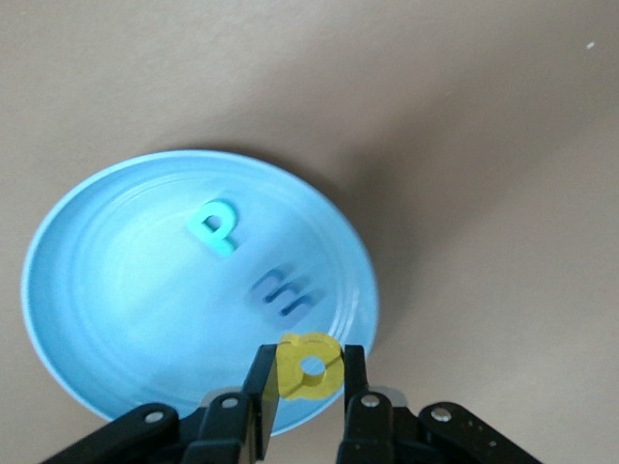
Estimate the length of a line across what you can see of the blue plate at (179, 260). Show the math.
True size: about 18.8 cm
Edges: (29, 332), (347, 220)
Size in pixels = sqrt((347 - 29)^2 + (332 - 220)^2) = 337 px
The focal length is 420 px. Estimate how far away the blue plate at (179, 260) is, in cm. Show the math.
Depth = focal length * true size / size in pixels = 420 * 18.8 / 337 = 23.4 cm
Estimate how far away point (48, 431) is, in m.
0.288
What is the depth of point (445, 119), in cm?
23.7
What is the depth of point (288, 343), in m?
0.151
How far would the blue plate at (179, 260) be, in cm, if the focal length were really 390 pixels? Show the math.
Depth = focal length * true size / size in pixels = 390 * 18.8 / 337 = 21.8 cm
